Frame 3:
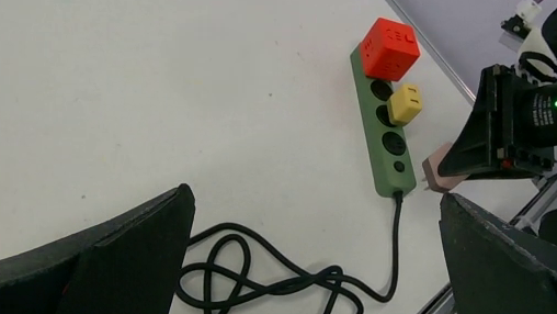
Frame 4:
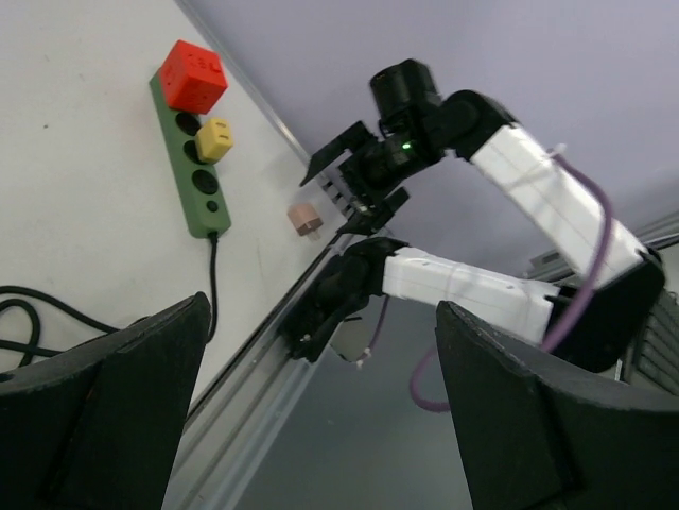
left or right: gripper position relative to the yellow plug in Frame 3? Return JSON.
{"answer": "left"}
